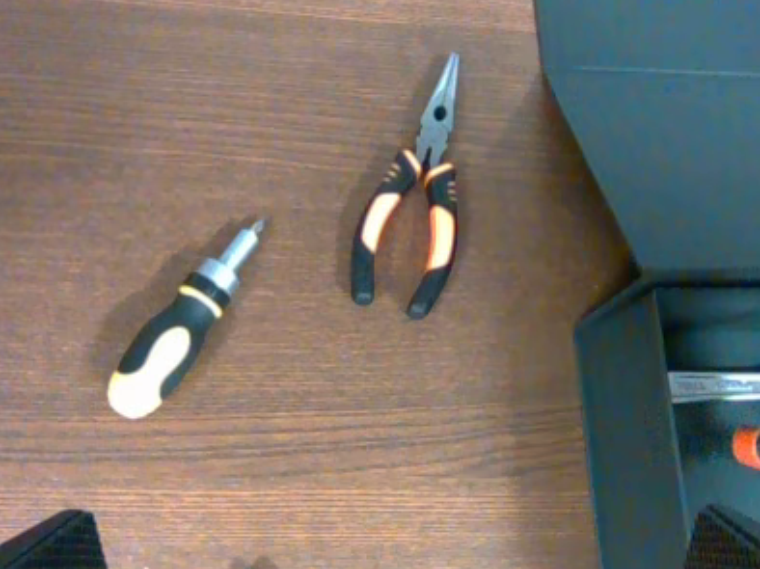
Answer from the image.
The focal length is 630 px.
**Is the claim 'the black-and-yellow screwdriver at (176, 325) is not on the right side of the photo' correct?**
yes

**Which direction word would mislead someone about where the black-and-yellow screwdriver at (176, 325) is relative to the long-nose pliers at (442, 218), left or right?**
right

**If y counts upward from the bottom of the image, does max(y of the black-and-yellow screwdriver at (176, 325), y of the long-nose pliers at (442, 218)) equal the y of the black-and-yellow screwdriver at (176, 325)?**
no

